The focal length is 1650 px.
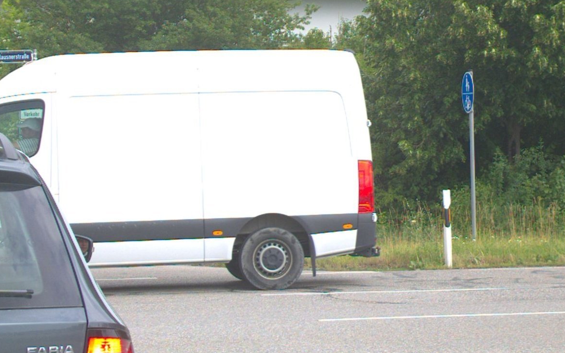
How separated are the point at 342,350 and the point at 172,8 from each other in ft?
81.2

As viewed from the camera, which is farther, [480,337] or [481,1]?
[481,1]

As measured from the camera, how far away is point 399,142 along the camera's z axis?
1806cm

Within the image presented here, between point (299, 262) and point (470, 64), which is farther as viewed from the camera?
point (470, 64)

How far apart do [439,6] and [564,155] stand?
3760 mm

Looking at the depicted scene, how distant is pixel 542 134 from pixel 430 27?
3.22 m

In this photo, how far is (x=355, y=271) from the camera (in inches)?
708

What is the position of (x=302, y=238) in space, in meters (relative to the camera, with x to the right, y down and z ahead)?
(0.22, 0.66, 17.91)

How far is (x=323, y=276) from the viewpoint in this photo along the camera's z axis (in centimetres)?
1787

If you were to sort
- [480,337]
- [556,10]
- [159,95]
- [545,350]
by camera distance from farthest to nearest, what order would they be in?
[556,10] → [159,95] → [480,337] → [545,350]

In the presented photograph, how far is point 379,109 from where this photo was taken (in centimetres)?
1807

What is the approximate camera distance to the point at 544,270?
21.1 m

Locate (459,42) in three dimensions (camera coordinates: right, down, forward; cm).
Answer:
(315, -238, 2950)

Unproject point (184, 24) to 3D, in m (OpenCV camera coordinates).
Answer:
(-2.10, -3.23, 35.40)

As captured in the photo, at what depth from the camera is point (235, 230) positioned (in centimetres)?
1775

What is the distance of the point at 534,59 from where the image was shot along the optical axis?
29308 millimetres

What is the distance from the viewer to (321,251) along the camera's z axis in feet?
58.6

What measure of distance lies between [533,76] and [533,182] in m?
1.90

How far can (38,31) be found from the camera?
4237 centimetres

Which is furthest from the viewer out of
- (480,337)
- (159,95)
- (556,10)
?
(556,10)

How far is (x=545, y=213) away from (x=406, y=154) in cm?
1214

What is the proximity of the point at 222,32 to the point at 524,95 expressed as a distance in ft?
27.2

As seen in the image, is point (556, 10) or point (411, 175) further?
point (556, 10)
